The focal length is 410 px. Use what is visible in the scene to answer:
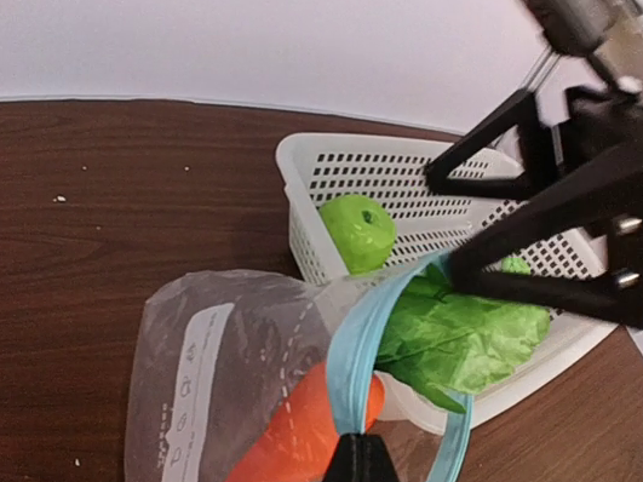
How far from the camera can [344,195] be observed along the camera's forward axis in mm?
361

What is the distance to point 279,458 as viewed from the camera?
176 millimetres

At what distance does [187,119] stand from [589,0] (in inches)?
17.88

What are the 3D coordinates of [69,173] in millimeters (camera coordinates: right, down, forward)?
(-255, -67, 356)

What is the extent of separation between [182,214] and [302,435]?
26.3 cm

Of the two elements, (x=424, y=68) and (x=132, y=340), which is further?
(x=424, y=68)

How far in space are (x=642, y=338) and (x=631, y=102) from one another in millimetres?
660

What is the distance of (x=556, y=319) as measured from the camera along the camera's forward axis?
1.382ft

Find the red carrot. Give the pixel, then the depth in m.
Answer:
(286, 447), 0.176 m

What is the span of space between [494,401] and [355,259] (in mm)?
164

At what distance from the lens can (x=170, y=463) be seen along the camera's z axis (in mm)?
218

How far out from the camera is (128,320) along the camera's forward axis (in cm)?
29.0

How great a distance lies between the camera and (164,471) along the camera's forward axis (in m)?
0.22

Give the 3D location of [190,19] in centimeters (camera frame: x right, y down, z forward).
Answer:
(-16.8, -27.3, 44.2)

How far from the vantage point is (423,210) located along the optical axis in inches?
18.66

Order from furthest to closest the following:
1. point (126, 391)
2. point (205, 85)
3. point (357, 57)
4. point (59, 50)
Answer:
point (357, 57), point (205, 85), point (59, 50), point (126, 391)

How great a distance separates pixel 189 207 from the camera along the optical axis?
1.264 feet

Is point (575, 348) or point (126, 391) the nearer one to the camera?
point (126, 391)
